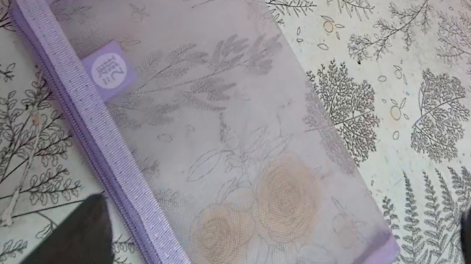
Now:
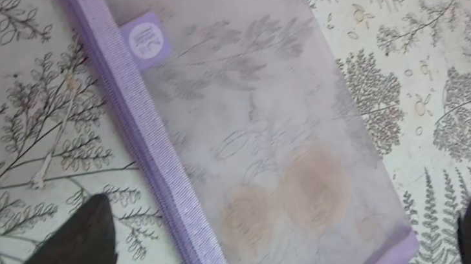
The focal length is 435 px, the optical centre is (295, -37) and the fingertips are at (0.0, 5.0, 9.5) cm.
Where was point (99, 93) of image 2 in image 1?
[65, 126]
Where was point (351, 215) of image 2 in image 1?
[329, 225]
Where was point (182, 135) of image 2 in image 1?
[151, 160]
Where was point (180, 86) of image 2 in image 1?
[148, 112]
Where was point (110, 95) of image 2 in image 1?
[75, 127]
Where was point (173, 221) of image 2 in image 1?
[145, 246]
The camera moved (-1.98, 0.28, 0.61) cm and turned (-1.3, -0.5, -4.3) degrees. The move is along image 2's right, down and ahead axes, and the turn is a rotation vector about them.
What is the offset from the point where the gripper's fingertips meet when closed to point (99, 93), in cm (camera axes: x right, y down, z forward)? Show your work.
In image 1: (65, 126)
Lens distortion: small
Without the rotation = (65, 126) rotated by (1.3, 0.5, 4.3) degrees = (61, 97)
Parallax in x = 61 − 99 = -38 px
Pixels from centre = 61 − 295 = -234 px
Depth = (focal length × move right − pixels from centre × move ahead) / parallax = (435 × (-1.98) − (-234) × 0.61) / (-38) = (-861.3 − (-142.74)) / (-38) = -718.56 / (-38) = 18.9 cm
Right of the camera ≈ -8.5 cm
Down from the camera ≈ 5.3 cm
From the fingertips = (right, down, depth) − fingertips = (-8.5, 5.3, 18.9) − (0.0, 5.0, 9.5) = (-8.5, 0.3, 9.4) cm
Between the fingers? no
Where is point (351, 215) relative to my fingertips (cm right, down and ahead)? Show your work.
In image 1: (329, 225)
Lens distortion: small
Without the rotation = (329, 225) rotated by (1.3, 0.5, 4.3) degrees = (313, 214)
Parallax in x = 313 − 351 = -38 px
Pixels from centre = 313 − 295 = 18 px
Depth = (focal length × move right − pixels from centre × move ahead) / parallax = (435 × (-1.98) − 18 × 0.61) / (-38) = (-861.3 − 10.98) / (-38) = -872.28 / (-38) = 23.0 cm
Right of the camera ≈ 3.0 cm
Down from the camera ≈ 12.5 cm
From the fingertips = (right, down, depth) − fingertips = (3.0, 12.5, 23.0) − (0.0, 5.0, 9.5) = (3.0, 7.5, 13.5) cm
Between the fingers? no
